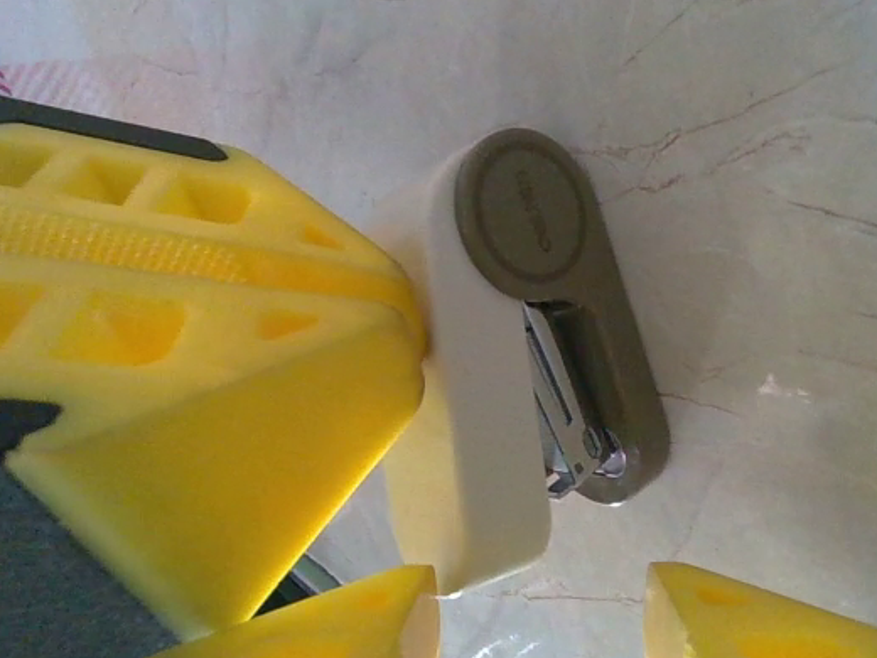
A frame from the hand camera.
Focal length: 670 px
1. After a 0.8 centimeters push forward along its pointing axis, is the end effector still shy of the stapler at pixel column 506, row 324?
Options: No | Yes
Yes
